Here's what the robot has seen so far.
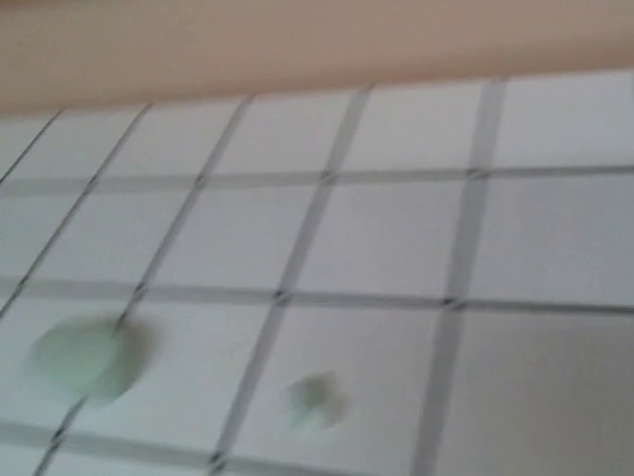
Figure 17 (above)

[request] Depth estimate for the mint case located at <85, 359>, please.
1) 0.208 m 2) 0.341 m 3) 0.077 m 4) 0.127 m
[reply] 2) 0.341 m
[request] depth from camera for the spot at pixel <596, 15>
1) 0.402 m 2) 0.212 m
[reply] 1) 0.402 m
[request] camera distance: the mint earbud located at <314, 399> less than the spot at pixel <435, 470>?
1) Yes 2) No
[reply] 2) No
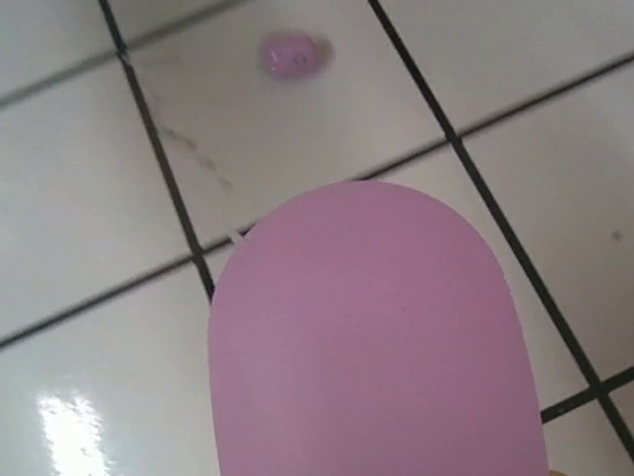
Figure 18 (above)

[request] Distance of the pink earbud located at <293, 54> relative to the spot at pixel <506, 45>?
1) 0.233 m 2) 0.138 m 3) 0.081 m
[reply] 3) 0.081 m
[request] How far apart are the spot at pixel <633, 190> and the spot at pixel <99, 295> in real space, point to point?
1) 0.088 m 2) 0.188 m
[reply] 2) 0.188 m
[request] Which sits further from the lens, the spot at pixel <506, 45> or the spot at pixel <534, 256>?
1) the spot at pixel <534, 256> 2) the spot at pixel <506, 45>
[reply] 2) the spot at pixel <506, 45>
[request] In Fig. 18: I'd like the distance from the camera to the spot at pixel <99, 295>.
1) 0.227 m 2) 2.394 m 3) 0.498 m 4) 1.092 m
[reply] 1) 0.227 m
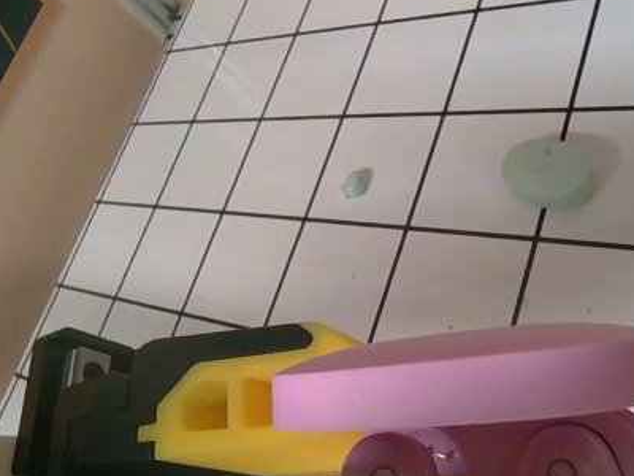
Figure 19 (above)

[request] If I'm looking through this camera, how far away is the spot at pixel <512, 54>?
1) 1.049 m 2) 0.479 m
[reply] 2) 0.479 m
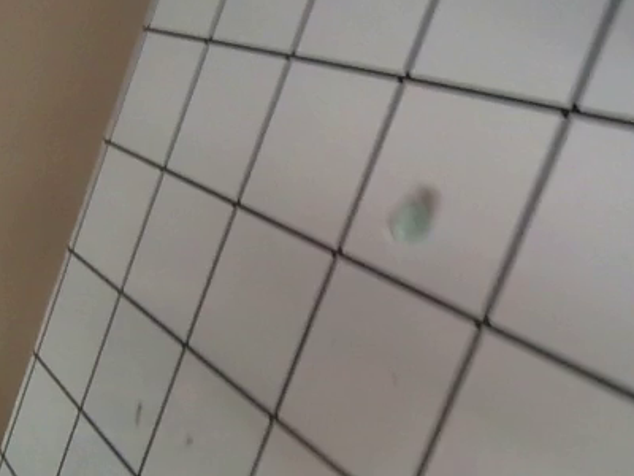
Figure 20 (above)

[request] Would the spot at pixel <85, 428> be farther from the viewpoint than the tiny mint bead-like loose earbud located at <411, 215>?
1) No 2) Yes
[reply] 2) Yes
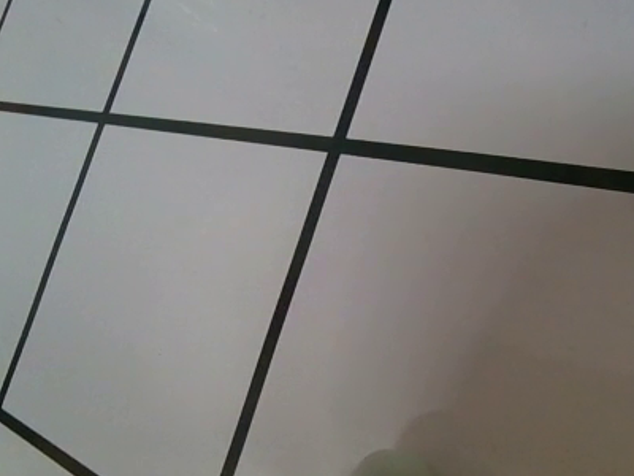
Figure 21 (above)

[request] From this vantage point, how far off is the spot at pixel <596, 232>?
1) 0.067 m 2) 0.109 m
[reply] 2) 0.109 m
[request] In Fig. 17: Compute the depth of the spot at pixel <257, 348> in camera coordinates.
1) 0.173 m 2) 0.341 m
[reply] 2) 0.341 m
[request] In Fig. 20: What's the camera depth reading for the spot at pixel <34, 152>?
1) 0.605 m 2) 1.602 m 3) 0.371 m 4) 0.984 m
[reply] 1) 0.605 m
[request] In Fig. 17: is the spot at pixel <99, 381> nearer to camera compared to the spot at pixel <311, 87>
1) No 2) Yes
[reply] 2) Yes
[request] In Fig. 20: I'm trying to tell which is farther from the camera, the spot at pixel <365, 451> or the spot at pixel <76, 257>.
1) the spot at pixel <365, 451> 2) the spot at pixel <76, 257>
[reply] 2) the spot at pixel <76, 257>
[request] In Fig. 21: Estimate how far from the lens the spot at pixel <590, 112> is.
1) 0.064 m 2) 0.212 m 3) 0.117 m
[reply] 3) 0.117 m
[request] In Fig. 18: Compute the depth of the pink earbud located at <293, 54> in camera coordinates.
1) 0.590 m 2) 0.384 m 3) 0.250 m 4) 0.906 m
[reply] 3) 0.250 m
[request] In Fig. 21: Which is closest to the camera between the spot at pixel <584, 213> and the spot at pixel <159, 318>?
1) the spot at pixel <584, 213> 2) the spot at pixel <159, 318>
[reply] 1) the spot at pixel <584, 213>
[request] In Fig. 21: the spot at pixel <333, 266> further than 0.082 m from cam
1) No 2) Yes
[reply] 2) Yes
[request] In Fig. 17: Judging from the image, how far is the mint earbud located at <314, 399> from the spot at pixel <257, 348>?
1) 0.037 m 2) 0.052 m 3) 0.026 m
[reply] 2) 0.052 m
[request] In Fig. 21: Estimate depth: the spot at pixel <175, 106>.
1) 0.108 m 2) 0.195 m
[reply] 2) 0.195 m
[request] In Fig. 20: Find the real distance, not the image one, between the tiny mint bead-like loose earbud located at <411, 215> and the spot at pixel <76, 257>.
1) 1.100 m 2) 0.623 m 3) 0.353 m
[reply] 3) 0.353 m
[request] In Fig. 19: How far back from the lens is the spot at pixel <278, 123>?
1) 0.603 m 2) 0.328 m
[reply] 1) 0.603 m
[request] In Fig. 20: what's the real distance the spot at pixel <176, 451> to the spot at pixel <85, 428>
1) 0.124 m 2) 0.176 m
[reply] 1) 0.124 m
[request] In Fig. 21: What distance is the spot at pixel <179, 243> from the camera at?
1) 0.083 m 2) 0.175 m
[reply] 2) 0.175 m
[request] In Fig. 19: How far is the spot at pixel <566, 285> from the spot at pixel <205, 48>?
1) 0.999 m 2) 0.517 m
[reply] 2) 0.517 m
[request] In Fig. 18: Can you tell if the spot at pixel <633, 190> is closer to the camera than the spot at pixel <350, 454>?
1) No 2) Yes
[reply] 1) No
